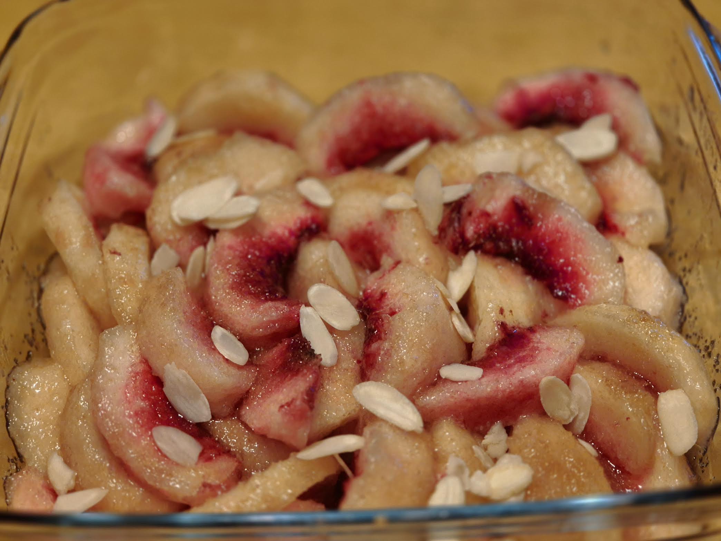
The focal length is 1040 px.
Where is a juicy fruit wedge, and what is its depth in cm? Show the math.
Pixel: (536, 239)
Endpoints: (459, 200), (623, 284)
Size in the image = √((623 - 459)² + (284 - 200)²) = 184 px
Real size ≈ 5.1 cm
Depth = focal length · real size / size in the image = 1040 · 5.1 / 184 = 28.8 cm
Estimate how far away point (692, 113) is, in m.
0.327
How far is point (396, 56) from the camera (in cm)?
41.6
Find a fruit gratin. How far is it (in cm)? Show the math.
Pixel: (363, 306)
Endpoints: (10, 377), (671, 276)
Size in the image = √((671 - 10)² + (377 - 276)²) = 669 px
Real size ≈ 17.9 cm
Depth = focal length · real size / size in the image = 1040 · 17.9 / 669 = 27.8 cm
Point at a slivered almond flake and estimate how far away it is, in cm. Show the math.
Pixel: (388, 405)
Endpoints: (356, 385), (422, 426)
Size in the image = √((422 - 356)² + (426 - 385)²) = 78 px
Real size ≈ 1.9 cm
Depth = focal length · real size / size in the image = 1040 · 1.9 / 78 = 25.3 cm
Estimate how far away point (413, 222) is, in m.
0.290
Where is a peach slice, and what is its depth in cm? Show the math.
Pixel: (536, 175)
Endpoints: (430, 148), (595, 188)
Size in the image = √((595 - 430)² + (188 - 148)²) = 170 px
Real size ≈ 5.1 cm
Depth = focal length · real size / size in the image = 1040 · 5.1 / 170 = 31.2 cm
